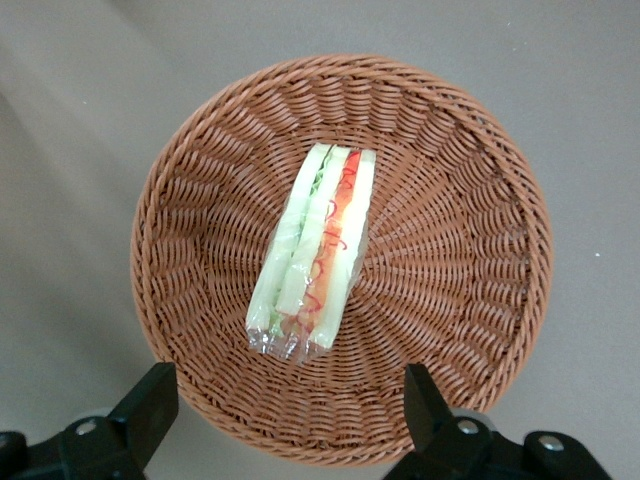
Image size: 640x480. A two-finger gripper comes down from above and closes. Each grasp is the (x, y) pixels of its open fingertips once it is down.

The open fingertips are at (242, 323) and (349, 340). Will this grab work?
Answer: Yes

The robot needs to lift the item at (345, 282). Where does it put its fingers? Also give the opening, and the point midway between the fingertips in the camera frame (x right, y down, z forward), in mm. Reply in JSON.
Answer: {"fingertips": [[240, 293], [364, 312]], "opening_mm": 71, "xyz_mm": [-12, 32, 218]}

